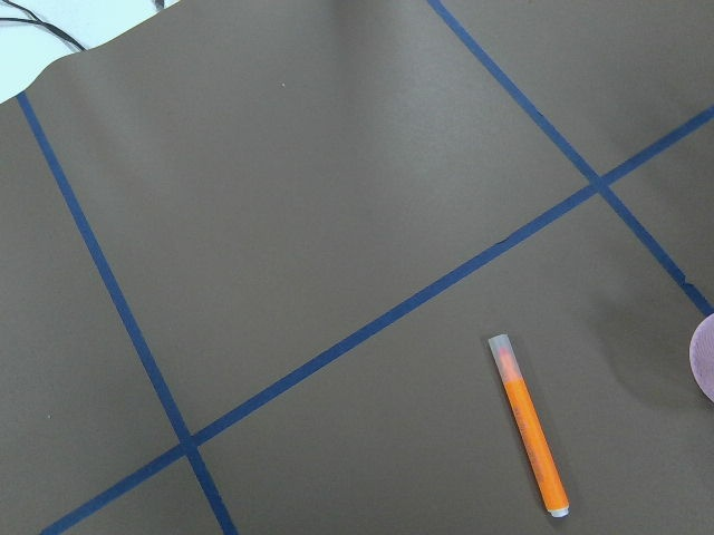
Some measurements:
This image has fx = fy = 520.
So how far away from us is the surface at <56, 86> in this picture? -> 52.4 cm
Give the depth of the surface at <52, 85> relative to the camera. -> 52.4 cm
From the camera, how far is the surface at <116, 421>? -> 42.5 cm
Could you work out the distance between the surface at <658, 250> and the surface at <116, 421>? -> 46.5 cm
